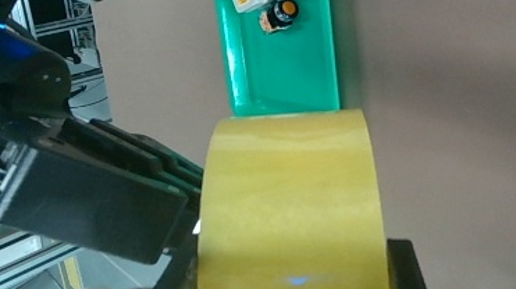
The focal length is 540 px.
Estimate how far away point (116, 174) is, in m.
0.235
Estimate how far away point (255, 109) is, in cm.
96.3
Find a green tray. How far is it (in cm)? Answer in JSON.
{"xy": [281, 74], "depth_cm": 89.9}
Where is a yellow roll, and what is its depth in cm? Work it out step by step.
Position in the image: (294, 259)
Edge pixels: (199, 256), (385, 256)
Size in pixels = 385 - 199 = 186 px
Physical size ~ 4.8 cm
Distance from the camera = focal length * physical size / size in pixels = 540 * 4.8 / 186 = 13.9 cm
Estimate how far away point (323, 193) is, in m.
0.145
